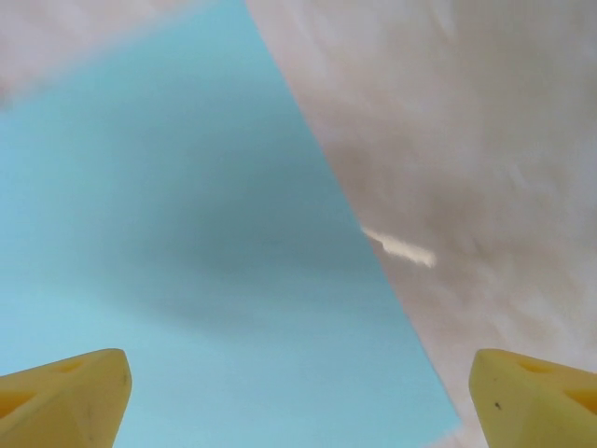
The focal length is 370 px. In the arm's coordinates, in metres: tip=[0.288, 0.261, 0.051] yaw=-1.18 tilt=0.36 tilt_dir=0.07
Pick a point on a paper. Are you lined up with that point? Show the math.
Paper: pixel (187, 261)
Going straight down, the gripper lands at: (285, 308)
Error right in the image ≈ -0.035 m
Error up in the image ≈ 0.020 m
Image right, in the arm's axes = (cos(yaw), sin(yaw)) = (cos(-1.18), sin(-1.18)) = (0.381, -0.925)
Image up, in the arm's axes = (-sin(yaw), cos(yaw)) = (0.925, 0.381)
Move = error right × image right + error up × image up = -0.035 × (0.381, -0.925) + 0.020 × (0.925, 0.381) = (0.005, 0.040) m
New position = tip + move = (0.288, 0.261) + (0.005, 0.040) = (0.293, 0.301) m
Length of the move = √(0.005² + 0.040²) = 0.040 m
Lined up (within 0.02 m)? 0.040 ≥ 0.02, so no
